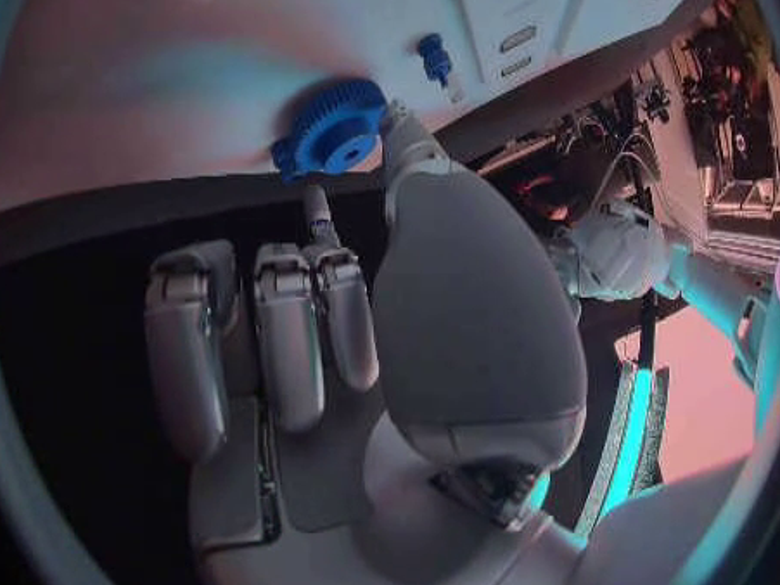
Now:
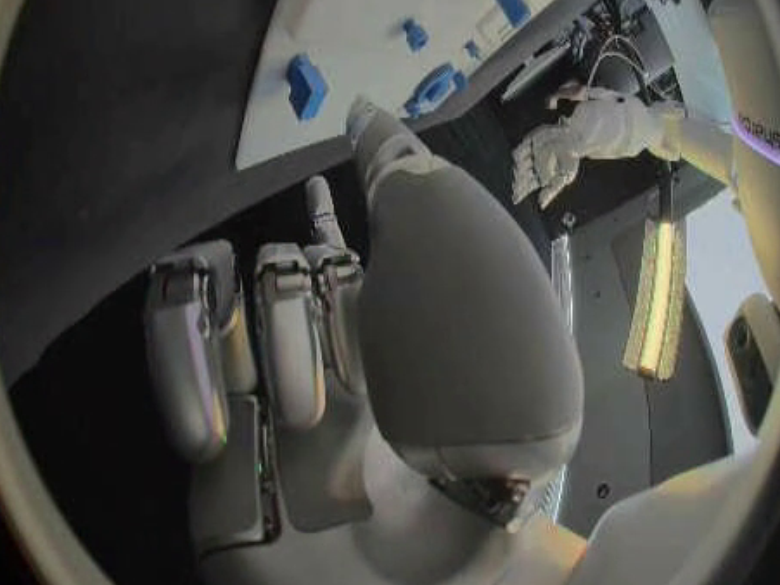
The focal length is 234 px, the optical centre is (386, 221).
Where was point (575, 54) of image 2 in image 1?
[558, 149]
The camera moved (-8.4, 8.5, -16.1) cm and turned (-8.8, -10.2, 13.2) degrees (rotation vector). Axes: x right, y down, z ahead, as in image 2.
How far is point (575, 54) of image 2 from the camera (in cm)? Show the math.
Match in image 1: (558, 149)
Lens distortion: too large to triangulate
Estimated depth ≈ 108.5 cm
